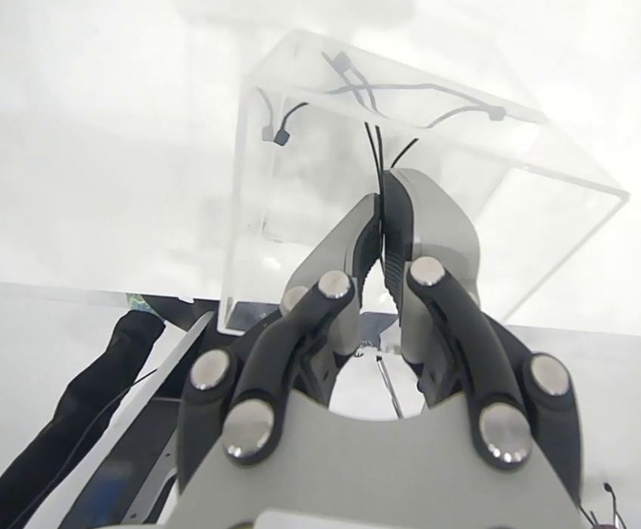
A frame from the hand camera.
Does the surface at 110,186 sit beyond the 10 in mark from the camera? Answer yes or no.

No.

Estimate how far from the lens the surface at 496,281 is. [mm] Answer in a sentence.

The camera sees the surface at 496,281 at a depth of 163 mm.

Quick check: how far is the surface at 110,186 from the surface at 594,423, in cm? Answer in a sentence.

Measured point to point, the surface at 110,186 and the surface at 594,423 are 265.9 cm apart.

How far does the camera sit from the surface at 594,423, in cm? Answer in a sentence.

Along the camera's viewing axis, the surface at 594,423 is 196.2 cm out.

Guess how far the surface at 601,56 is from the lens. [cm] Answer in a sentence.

The z-distance from the camera to the surface at 601,56 is 7.9 cm.

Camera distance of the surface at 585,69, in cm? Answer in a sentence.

In this image, the depth of the surface at 585,69 is roughly 8.3 cm.

